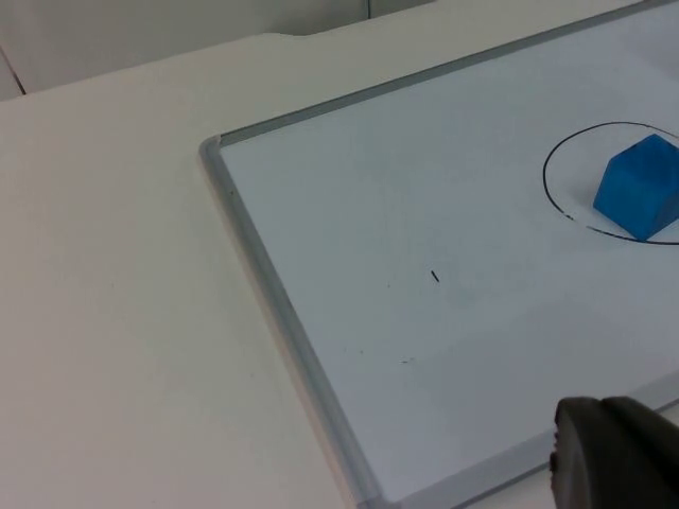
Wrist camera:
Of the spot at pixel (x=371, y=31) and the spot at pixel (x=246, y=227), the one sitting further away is the spot at pixel (x=371, y=31).
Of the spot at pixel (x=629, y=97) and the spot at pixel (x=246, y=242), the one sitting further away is the spot at pixel (x=629, y=97).
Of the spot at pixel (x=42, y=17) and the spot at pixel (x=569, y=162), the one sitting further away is the spot at pixel (x=42, y=17).
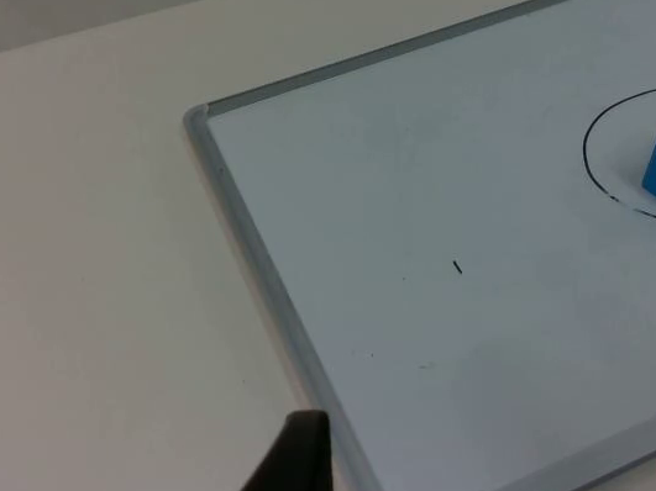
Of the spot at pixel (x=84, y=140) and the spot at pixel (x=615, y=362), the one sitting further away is the spot at pixel (x=84, y=140).
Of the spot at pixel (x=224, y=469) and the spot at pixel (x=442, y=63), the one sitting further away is the spot at pixel (x=442, y=63).
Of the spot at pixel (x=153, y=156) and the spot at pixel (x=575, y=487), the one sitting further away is the spot at pixel (x=153, y=156).
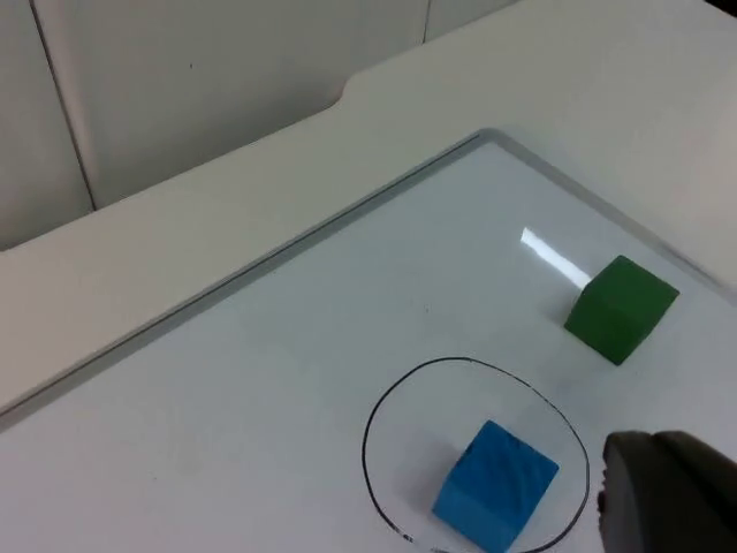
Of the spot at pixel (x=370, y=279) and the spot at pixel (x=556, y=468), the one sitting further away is the spot at pixel (x=370, y=279).
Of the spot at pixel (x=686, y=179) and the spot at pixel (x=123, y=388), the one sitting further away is the spot at pixel (x=686, y=179).
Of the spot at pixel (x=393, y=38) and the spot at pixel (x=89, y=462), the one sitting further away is the spot at pixel (x=393, y=38).
